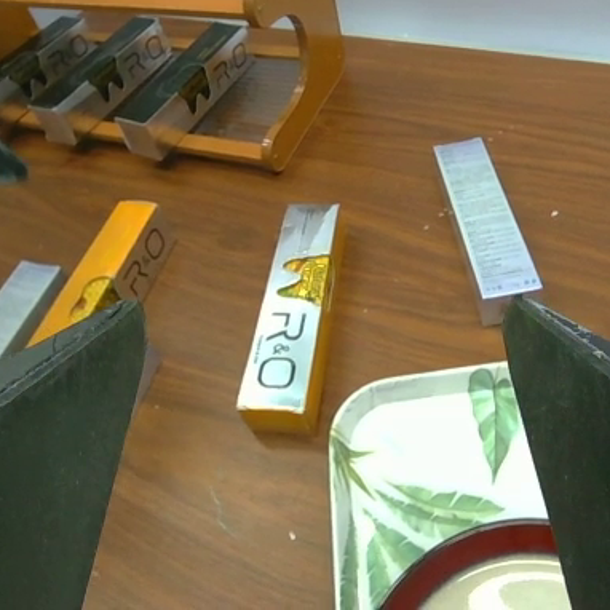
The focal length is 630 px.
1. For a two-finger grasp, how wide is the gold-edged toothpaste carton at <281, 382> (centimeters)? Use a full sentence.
The gold-edged toothpaste carton at <281, 382> measures 5.2 cm across.
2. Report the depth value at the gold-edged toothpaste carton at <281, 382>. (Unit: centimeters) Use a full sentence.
The distance from the camera to the gold-edged toothpaste carton at <281, 382> is 42.7 cm.
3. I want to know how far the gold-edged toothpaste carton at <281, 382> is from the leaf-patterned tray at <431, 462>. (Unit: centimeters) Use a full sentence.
The direct distance between the gold-edged toothpaste carton at <281, 382> and the leaf-patterned tray at <431, 462> works out to 11.2 cm.
